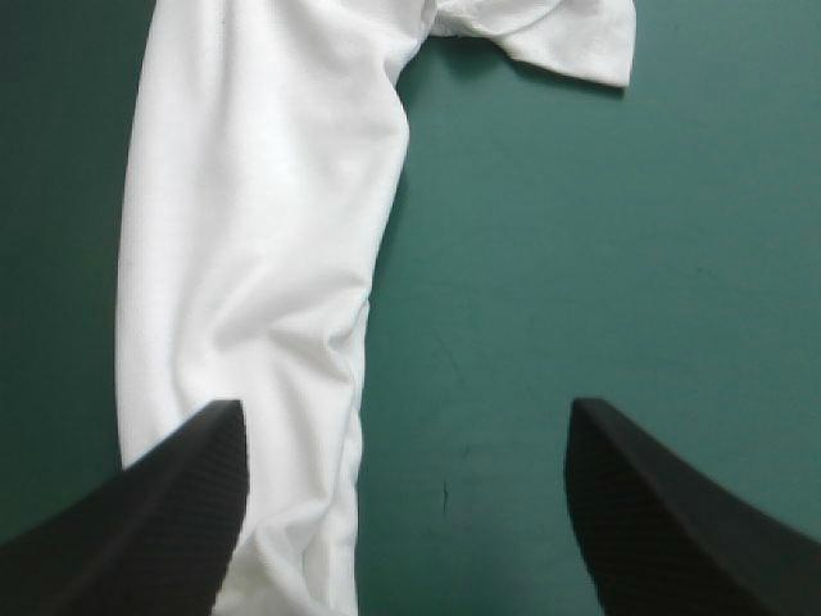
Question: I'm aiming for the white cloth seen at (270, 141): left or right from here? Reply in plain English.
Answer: Looks like left.

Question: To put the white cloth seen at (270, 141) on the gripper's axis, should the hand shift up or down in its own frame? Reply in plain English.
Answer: Go up.

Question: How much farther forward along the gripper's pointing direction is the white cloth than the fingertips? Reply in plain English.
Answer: About 6.4 in, forward only.

